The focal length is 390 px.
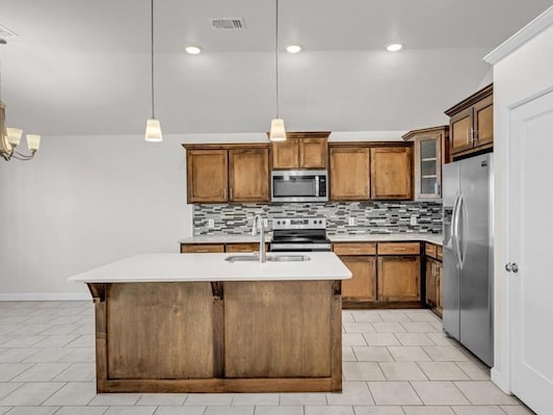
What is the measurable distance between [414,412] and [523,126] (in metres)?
2.03

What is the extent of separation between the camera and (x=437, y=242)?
4.43m

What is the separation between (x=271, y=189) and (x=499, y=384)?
338 centimetres

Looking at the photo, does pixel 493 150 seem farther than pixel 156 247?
No

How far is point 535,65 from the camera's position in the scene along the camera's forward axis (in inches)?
93.7

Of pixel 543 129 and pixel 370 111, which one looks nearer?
pixel 543 129

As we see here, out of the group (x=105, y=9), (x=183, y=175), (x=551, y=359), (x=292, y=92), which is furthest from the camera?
(x=183, y=175)

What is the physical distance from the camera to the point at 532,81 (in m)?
2.40

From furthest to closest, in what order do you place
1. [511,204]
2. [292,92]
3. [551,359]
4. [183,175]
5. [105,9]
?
[183,175]
[292,92]
[105,9]
[511,204]
[551,359]

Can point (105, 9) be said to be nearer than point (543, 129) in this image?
No

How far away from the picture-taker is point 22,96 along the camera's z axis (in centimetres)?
503

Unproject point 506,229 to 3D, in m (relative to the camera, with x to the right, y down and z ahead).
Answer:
(1.65, 0.16, 2.70)

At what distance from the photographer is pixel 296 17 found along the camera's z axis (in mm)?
3305

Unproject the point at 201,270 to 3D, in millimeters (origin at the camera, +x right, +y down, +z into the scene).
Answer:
(-524, 443, 2716)

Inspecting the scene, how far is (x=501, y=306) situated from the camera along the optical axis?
2768 mm

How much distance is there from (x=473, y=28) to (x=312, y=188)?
2.60 m

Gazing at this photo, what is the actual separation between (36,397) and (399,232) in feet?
15.1

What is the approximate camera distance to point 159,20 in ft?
11.1

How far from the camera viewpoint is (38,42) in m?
3.90

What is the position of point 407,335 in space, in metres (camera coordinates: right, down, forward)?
(1.37, 1.33, 3.96)

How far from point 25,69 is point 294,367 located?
175 inches

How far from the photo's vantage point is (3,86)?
192 inches

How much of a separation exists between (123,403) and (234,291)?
1069 millimetres
